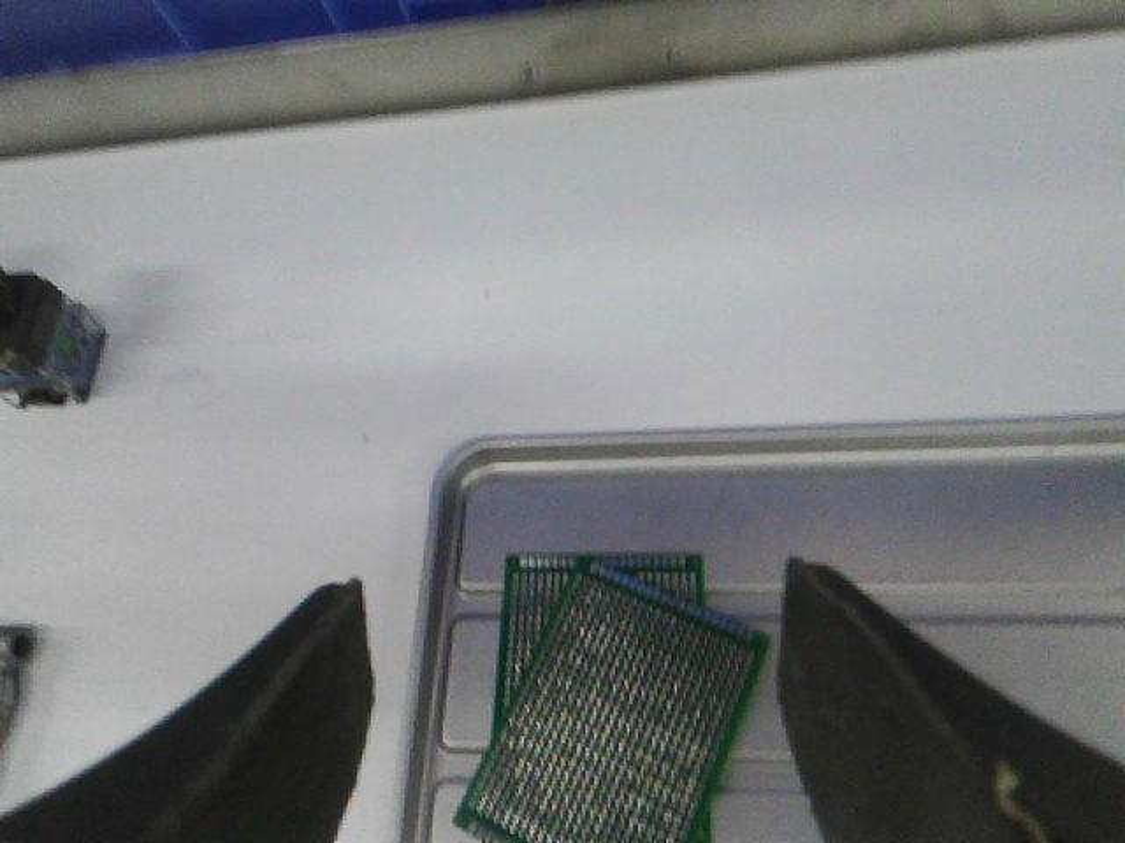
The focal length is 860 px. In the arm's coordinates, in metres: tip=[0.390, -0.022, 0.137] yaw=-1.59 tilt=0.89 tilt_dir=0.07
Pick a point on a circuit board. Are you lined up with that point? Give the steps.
Circuit board: pixel (612, 727)
Going straight down, the gripper lands at: (636, 774)
Gap right in the image ≈ -0.006 m
Gap up in the image ≈ 0.012 m
Image right, in the arm's axes = (cos(yaw), sin(yaw)) = (cos(-1.59), sin(-1.59)) = (-0.019, -1.000)
Image up, in the arm's axes = (-sin(yaw), cos(yaw)) = (1.000, -0.019)
Move = gap right × image right + gap up × image up = -0.006 × (-0.019, -1.000) + 0.012 × (1.000, -0.019) = (0.012, 0.006) m
Target = tip + move = (0.390, -0.022) + (0.012, 0.006) = (0.402, -0.016) m
Distance to move = √(0.012² + 0.006²) = 0.013 m
Lined up (within 0.02 m)? 0.013 < 0.02, so yes
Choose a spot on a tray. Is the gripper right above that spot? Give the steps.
Tray: pixel (704, 453)
Going straight down, the gripper lands at: (636, 774)
Gap right in the image ≈ 0.026 m
Gap up in the image ≈ 0.093 m
Image right, in the arm's axes = (cos(yaw), sin(yaw)) = (cos(-1.59), sin(-1.59)) = (-0.019, -1.000)
Image up, in the arm's axes = (-sin(yaw), cos(yaw)) = (1.000, -0.019)
Move = gap right × image right + gap up × image up = 0.026 × (-0.019, -1.000) + 0.093 × (1.000, -0.019) = (0.093, -0.028) m
Target = tip + move = (0.390, -0.022) + (0.093, -0.028) = (0.483, -0.050) m
Distance to move = √(0.093² + (-0.028)²) = 0.097 m
Lined up (within 0.02 m)? 0.097 ≥ 0.02, so no
